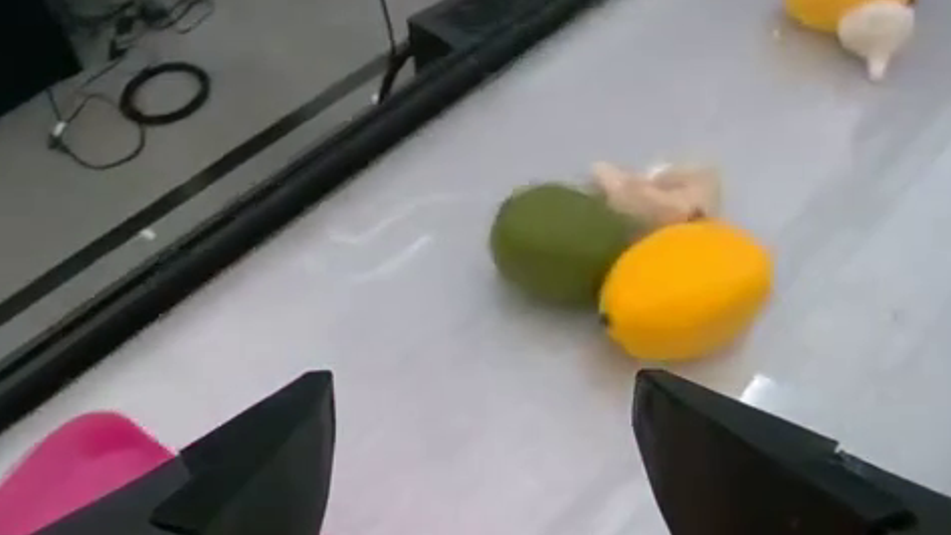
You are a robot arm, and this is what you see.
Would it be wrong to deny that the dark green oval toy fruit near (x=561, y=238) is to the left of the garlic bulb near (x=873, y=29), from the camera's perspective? yes
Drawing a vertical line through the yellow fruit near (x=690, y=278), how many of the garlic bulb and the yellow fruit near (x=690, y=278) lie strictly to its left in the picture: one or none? none
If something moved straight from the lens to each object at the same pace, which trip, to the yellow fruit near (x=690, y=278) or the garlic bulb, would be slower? the garlic bulb
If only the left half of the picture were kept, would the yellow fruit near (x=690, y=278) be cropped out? yes
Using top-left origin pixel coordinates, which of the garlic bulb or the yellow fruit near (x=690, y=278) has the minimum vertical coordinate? the garlic bulb
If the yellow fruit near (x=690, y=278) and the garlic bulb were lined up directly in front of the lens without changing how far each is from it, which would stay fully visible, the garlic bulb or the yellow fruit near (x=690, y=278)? the yellow fruit
